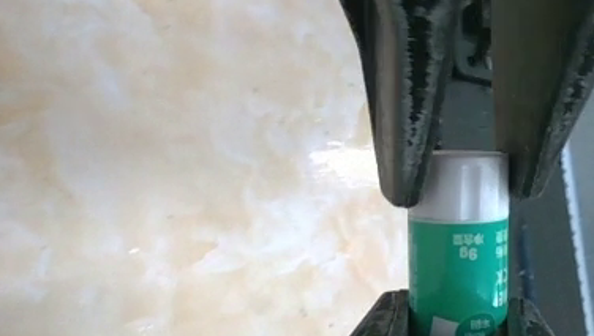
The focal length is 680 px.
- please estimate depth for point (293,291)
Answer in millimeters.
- Approx. 300 millimeters.
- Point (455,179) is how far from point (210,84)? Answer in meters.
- Approx. 0.196 meters.
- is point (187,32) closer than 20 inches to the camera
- Yep.
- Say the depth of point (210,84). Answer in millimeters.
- Approx. 301 millimeters.
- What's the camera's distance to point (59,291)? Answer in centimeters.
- Approx. 24.9 centimeters.
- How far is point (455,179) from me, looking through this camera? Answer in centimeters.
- Approx. 11.8 centimeters.
